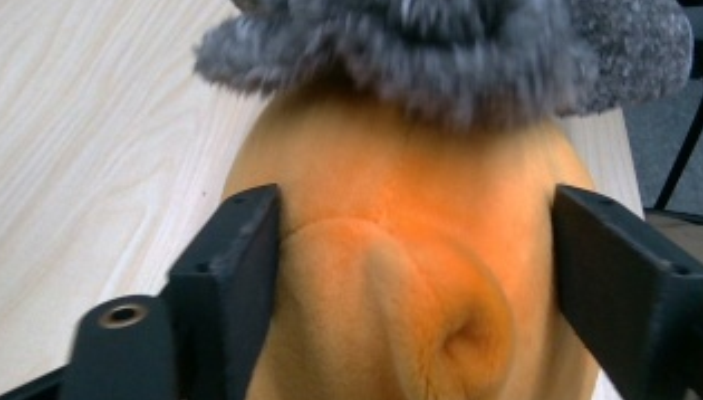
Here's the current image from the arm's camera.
What depth does the camera see the spot at (204, 354) at? 7.0 cm
What depth does the camera see the spot at (10, 32) at? 32.6 cm
What depth does the camera see the spot at (5, 231) at? 23.0 cm
What depth does the camera see the spot at (418, 255) at? 8.1 cm
What depth does the camera see the spot at (476, 215) at? 8.5 cm
What depth does the camera see the spot at (603, 334) at? 7.9 cm
what is distance of the spot at (398, 186) to the camera 8.5 cm
